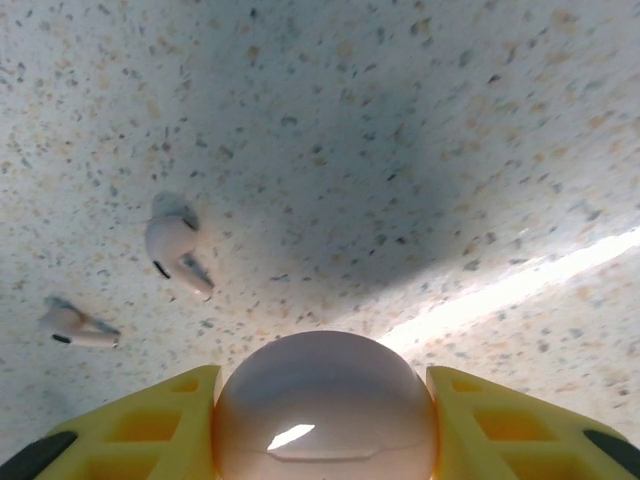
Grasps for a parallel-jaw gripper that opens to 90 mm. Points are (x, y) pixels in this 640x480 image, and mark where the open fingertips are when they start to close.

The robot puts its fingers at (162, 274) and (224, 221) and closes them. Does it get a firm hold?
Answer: Yes

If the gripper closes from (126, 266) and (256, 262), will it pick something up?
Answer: Yes

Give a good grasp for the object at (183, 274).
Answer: [[140, 259], [231, 259]]

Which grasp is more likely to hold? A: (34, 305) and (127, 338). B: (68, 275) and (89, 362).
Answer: B

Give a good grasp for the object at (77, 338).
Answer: [[80, 297], [84, 348]]

